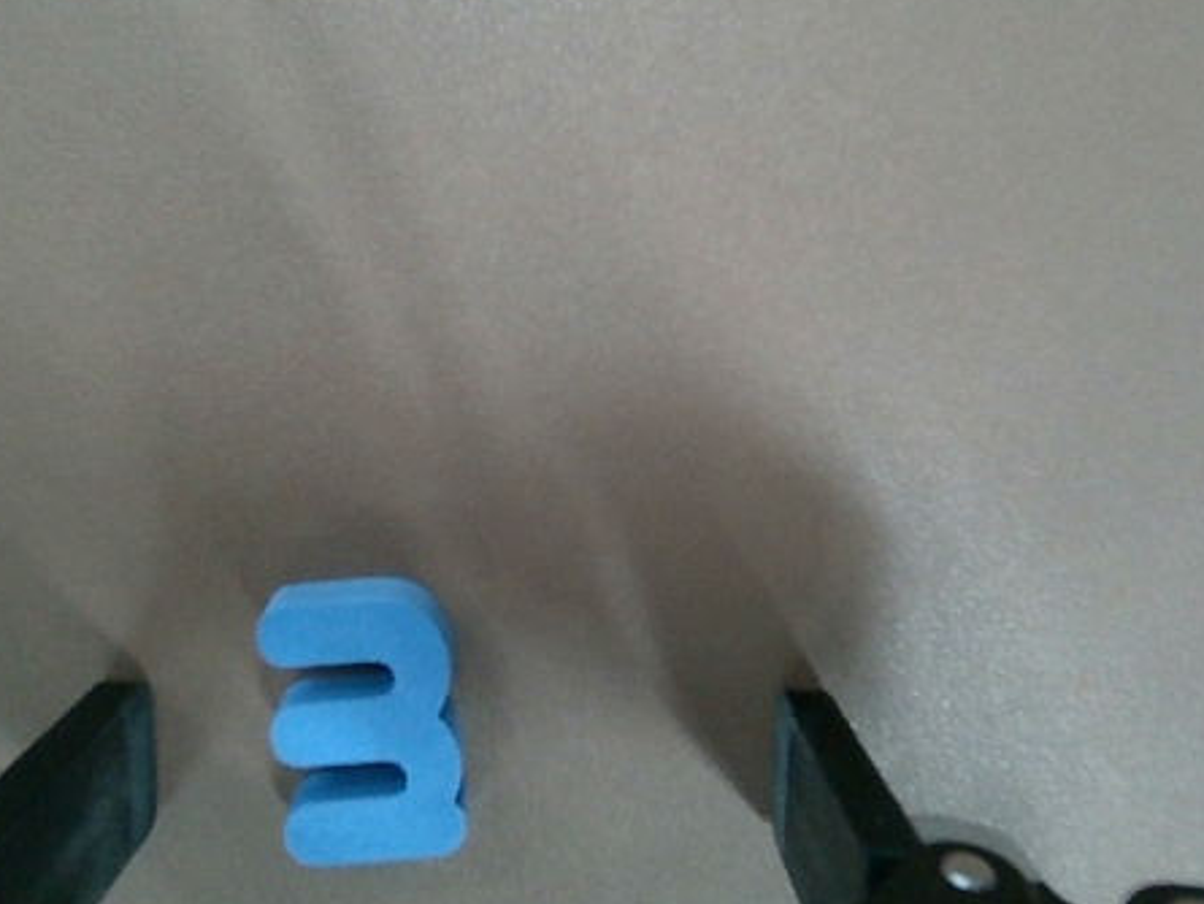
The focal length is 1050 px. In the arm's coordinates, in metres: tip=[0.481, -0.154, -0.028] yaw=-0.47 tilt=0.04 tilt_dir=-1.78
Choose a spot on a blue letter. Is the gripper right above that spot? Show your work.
Blue letter: pixel (366, 724)
Going straight down, the gripper lands at: (467, 736)
Gap right in the image ≈ -0.011 m
Gap up in the image ≈ 0.017 m
Image right, in the arm's axes = (cos(yaw), sin(yaw)) = (cos(-0.47), sin(-0.47)) = (0.892, -0.453)
Image up, in the arm's axes = (-sin(yaw), cos(yaw)) = (0.453, 0.892)
Move = gap right × image right + gap up × image up = -0.011 × (0.892, -0.453) + 0.017 × (0.453, 0.892) = (-0.002, 0.020) m
New position = tip + move = (0.481, -0.154) + (-0.002, 0.020) = (0.479, -0.134) m
Length of the move = √((-0.002)² + 0.020²) = 0.02010 m
Lined up (within 0.02 m)? 0.02010 ≥ 0.02, so no
